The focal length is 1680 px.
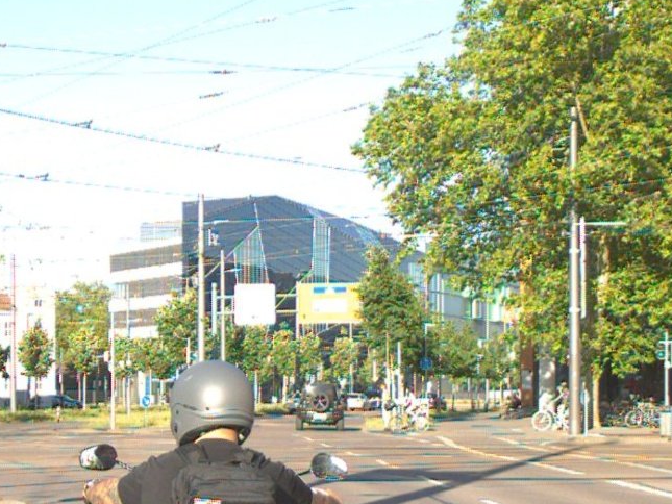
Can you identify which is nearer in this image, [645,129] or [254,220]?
[254,220]

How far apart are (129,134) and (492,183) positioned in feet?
105

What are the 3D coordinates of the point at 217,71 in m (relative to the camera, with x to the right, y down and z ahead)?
(-1.88, -2.70, 26.67)

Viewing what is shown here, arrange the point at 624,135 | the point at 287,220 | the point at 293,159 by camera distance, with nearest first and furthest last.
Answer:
the point at 293,159 < the point at 287,220 < the point at 624,135

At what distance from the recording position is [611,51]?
6494 cm

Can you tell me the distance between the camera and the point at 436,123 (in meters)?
64.5

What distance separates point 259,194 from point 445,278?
33987mm

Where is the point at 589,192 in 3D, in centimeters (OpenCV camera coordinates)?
(949, -210, 6496)

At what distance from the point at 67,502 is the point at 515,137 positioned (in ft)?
139

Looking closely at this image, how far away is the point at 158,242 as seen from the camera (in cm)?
4681

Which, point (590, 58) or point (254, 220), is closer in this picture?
point (254, 220)

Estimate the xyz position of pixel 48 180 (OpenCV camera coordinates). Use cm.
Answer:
(-559, -134, 3259)

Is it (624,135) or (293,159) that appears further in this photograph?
(624,135)

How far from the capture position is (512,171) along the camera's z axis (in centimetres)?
6389

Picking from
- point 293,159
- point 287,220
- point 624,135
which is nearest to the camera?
point 293,159

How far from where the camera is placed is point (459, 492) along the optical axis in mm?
24996

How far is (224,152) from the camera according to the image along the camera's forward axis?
98.5ft

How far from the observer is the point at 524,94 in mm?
63493

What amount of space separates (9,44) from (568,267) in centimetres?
4973

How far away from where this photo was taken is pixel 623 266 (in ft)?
222

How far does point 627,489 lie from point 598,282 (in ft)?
138

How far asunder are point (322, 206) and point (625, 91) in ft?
84.3

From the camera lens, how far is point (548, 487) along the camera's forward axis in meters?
26.1
